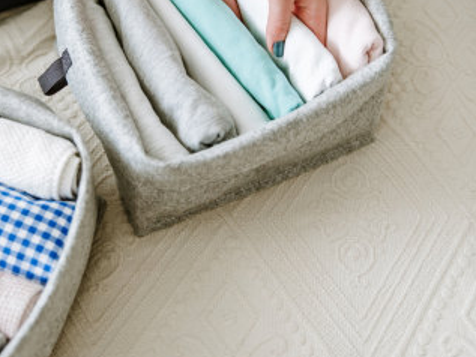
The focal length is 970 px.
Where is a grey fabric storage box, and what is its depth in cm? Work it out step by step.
Location: (238, 153)
Endpoints: (54, 3), (337, 156)
Apparent size = √((337 − 54)² + (156 − 3)²) = 322 px
Physical size ≈ 28.9 cm
Distance from the camera = focal length × physical size / apparent size = 970 × 28.9 / 322 = 87.1 cm
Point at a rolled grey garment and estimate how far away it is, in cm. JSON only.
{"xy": [156, 56], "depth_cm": 89.5}
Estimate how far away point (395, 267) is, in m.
0.899
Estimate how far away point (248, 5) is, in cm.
94.7
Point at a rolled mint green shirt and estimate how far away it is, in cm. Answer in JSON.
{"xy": [219, 29], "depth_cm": 92.1}
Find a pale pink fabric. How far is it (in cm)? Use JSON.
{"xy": [341, 15], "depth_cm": 91.7}
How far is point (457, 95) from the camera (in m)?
1.015
